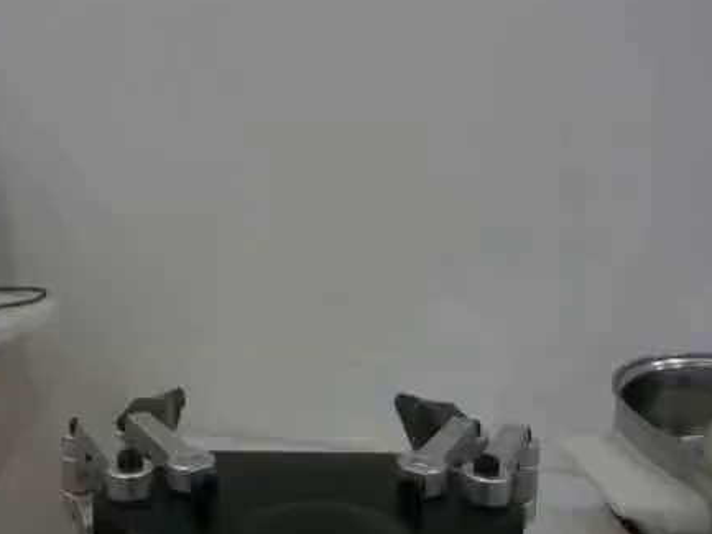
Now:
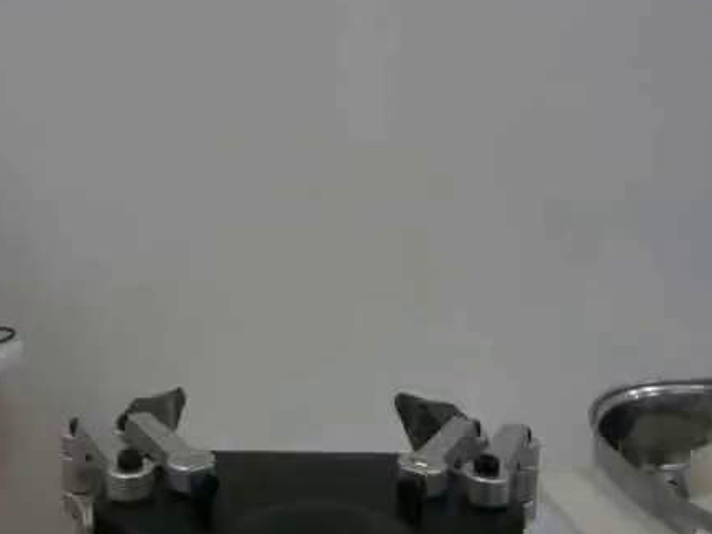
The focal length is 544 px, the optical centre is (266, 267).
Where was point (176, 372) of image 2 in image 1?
[201, 336]
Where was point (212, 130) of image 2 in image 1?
[243, 97]
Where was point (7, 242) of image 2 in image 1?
[38, 205]
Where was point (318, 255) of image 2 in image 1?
[344, 224]
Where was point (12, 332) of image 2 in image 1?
[43, 292]
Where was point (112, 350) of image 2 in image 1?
[139, 314]
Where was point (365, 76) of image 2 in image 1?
[398, 44]
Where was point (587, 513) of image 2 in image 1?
[610, 473]
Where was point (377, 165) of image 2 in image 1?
[407, 135]
